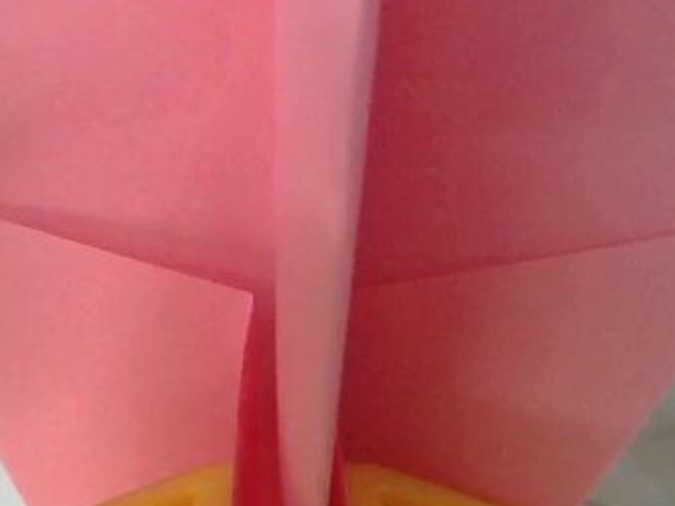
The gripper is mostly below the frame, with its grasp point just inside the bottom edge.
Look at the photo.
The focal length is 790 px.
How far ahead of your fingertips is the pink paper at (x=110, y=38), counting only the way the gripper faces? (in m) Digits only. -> 0.04
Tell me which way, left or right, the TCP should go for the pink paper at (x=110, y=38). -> left
